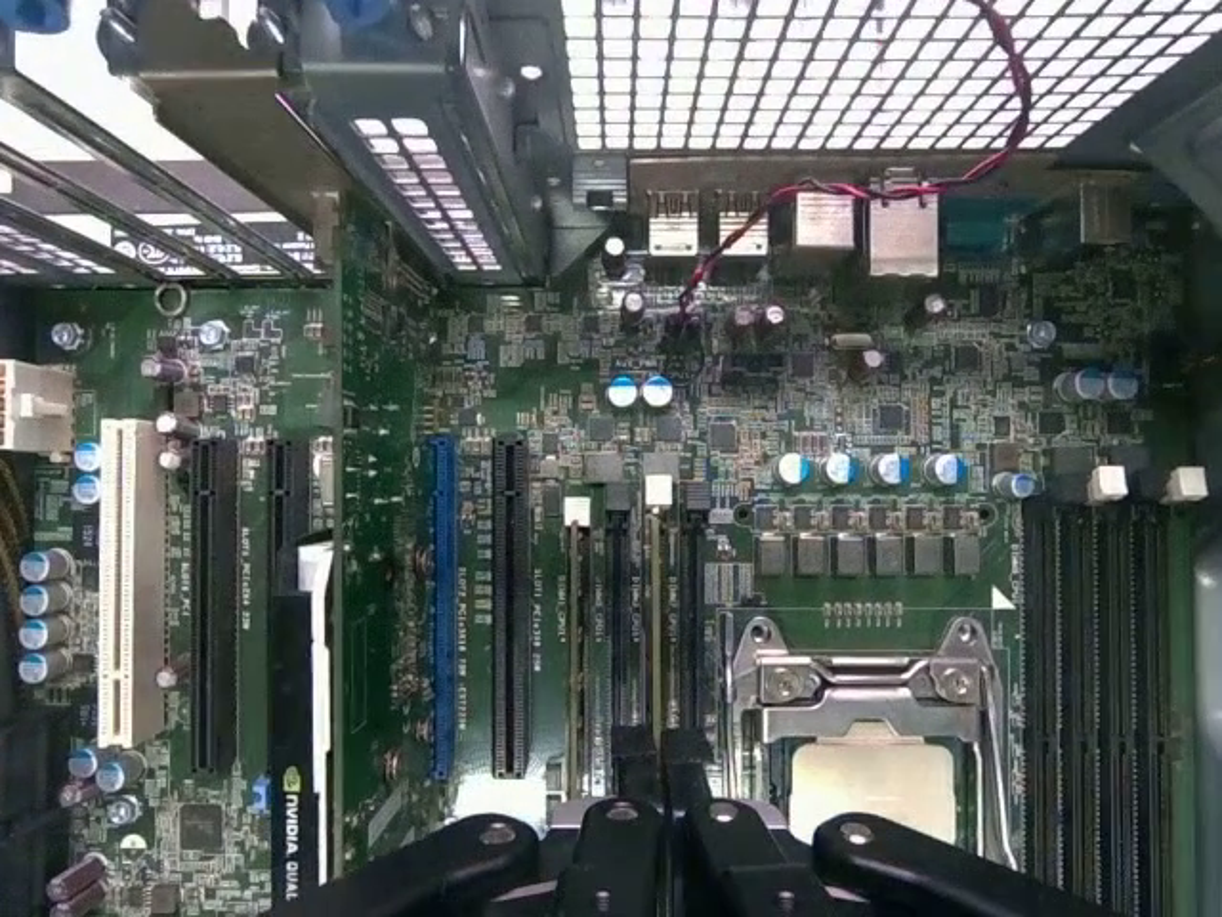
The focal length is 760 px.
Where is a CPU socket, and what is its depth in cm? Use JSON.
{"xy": [869, 767], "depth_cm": 19.8}
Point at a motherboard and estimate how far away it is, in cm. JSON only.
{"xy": [860, 402], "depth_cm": 20.7}
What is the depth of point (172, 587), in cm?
20.8
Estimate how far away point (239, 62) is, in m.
0.101
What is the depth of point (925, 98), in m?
0.148
